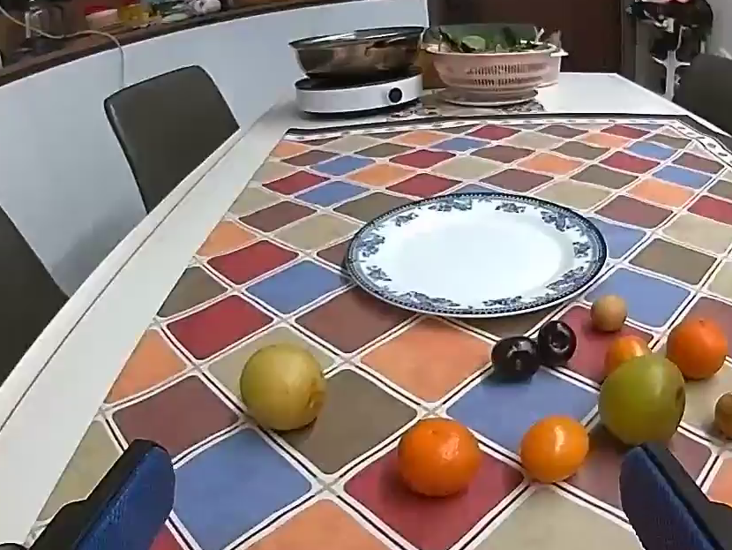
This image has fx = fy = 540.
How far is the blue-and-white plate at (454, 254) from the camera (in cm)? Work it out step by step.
True size ≈ 21.5 cm
Edges: (347, 254), (606, 254)
Apparent size = 606 − 347 = 259 px
Depth = focal length × true size / apparent size = 540 × 21.5 / 259 = 44.8 cm
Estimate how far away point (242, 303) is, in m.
0.429
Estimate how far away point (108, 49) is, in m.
1.240
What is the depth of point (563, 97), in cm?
100.3
